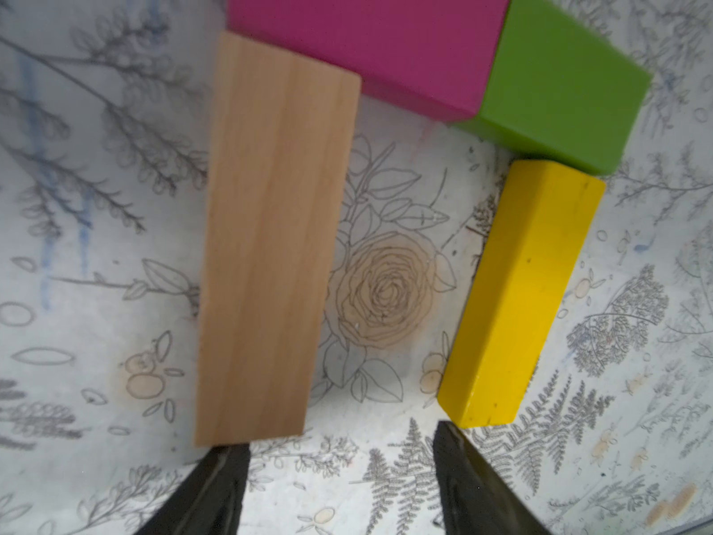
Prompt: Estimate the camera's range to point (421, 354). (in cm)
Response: 12 centimeters

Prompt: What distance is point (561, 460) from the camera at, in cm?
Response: 18 centimeters

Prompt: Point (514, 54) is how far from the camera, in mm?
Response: 78 millimeters

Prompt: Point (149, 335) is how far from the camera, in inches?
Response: 3 inches

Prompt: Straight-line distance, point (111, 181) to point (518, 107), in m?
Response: 0.10 meters

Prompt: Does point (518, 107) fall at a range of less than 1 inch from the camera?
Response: no

